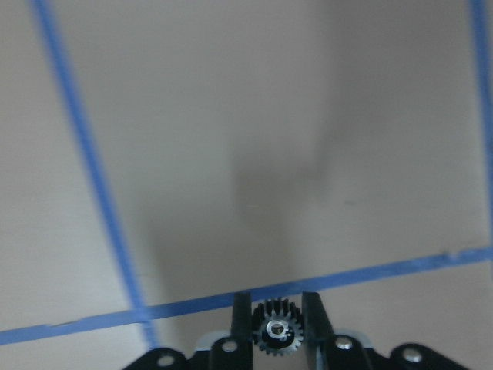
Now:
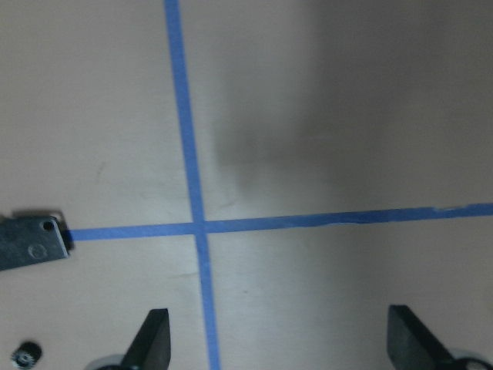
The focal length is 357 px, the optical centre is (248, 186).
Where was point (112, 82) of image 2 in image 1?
out of view
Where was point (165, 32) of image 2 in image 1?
out of view
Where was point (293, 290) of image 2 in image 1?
out of view
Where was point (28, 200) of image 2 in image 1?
out of view
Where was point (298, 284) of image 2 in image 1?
out of view
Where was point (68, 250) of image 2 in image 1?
out of view
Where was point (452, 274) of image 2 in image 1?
out of view
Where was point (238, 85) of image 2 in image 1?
out of view
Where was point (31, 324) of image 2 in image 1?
out of view
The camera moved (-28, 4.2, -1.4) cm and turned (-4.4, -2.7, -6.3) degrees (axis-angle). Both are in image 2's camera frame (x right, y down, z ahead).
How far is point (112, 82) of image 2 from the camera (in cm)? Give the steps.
Match in image 1: out of view, so can't triangulate
Estimated depth ≈ 25.3 cm
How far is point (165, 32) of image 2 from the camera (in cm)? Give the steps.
Match in image 1: out of view, so can't triangulate
Estimated depth ≈ 24.2 cm
